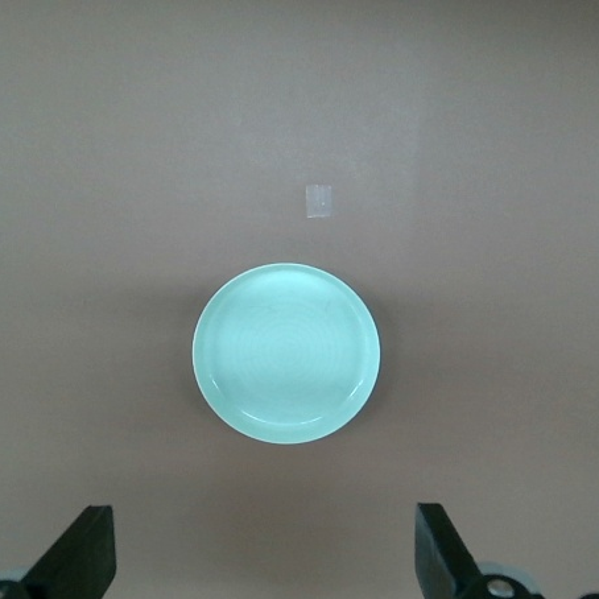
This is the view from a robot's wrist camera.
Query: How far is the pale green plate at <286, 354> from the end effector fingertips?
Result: Approximately 35.6 cm.
